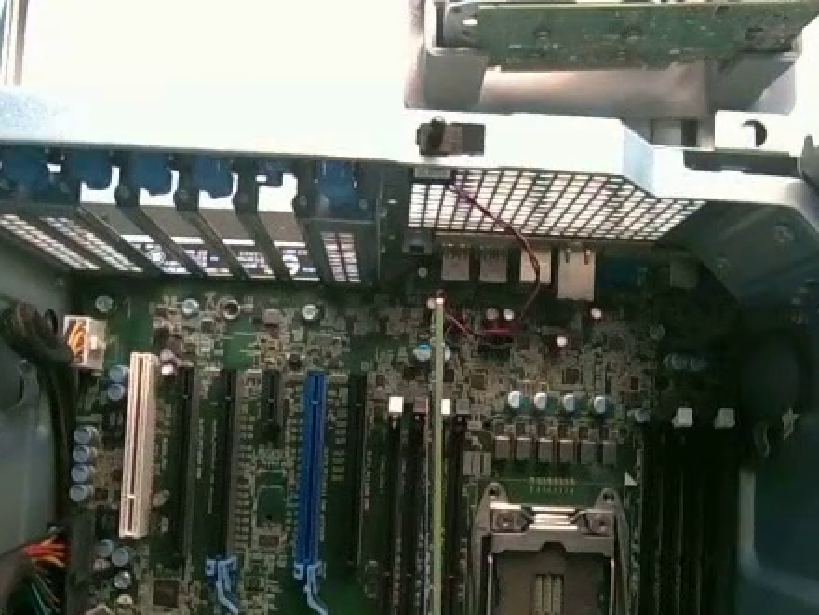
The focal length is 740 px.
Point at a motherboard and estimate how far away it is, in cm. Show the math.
Pixel: (259, 478)
Endpoints: (95, 547), (715, 527)
Size in pixels = √((715 − 95)² + (547 − 527)²) = 620 px
True size ≈ 29.8 cm
Depth = focal length × true size ÷ size in pixels = 740 × 29.8 ÷ 620 = 35.6 cm
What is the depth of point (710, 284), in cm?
36.6
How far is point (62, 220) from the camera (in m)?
0.267
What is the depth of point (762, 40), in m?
0.332
